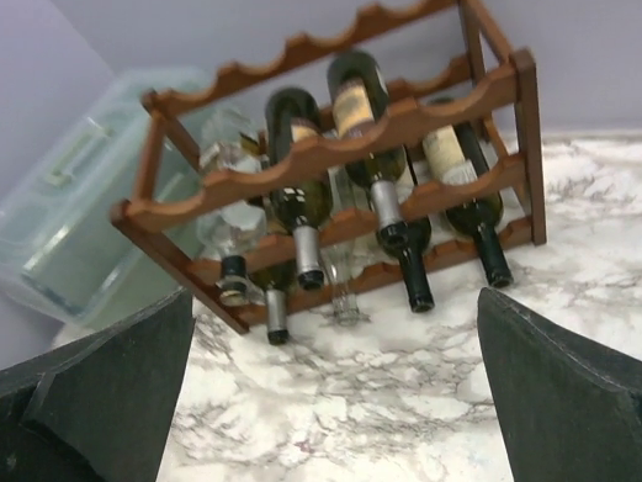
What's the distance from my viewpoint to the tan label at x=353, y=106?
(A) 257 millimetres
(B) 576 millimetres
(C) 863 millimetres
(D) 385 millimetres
B
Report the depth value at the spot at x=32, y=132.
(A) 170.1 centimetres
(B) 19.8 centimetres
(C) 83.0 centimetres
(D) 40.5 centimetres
C
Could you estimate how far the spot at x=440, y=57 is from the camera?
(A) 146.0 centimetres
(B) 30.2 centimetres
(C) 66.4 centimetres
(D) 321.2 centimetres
C
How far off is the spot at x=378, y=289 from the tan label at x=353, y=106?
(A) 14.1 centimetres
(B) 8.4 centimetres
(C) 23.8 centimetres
C
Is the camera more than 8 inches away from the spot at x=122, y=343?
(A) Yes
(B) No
B
